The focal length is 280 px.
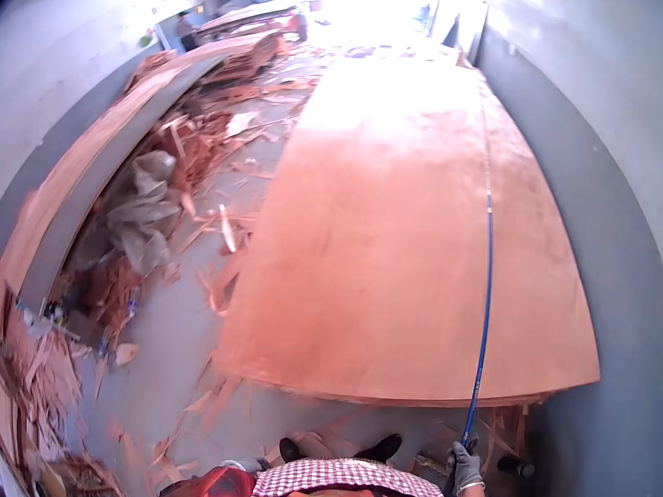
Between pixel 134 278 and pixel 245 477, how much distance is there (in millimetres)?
2021

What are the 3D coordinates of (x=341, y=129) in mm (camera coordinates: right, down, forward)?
(46, -615, 1325)

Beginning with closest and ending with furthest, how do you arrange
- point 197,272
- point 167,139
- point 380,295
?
1. point 380,295
2. point 197,272
3. point 167,139

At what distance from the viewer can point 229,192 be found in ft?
6.689

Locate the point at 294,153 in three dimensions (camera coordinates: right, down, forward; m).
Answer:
(-0.180, -0.455, 1.246)

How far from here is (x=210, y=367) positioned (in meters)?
1.269

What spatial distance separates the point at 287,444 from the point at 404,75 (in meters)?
2.548

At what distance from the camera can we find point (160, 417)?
1190 mm

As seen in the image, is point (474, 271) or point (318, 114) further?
point (318, 114)

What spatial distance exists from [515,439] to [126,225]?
112.74 inches

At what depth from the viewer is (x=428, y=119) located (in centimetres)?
131.2

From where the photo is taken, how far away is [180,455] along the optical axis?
107.2 centimetres

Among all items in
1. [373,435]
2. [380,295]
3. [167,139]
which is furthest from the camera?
[167,139]

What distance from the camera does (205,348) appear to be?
132.1 cm

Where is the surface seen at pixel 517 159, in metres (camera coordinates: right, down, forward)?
(0.945, -0.472, 1.119)

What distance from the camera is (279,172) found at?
117.4cm

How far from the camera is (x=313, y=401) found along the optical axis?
112.0cm

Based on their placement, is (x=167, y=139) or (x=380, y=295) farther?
(x=167, y=139)

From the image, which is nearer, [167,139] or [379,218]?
[379,218]

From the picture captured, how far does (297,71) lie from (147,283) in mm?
3490

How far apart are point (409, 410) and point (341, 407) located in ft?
1.092

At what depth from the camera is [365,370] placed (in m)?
0.733

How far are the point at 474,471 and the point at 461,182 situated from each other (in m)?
1.050
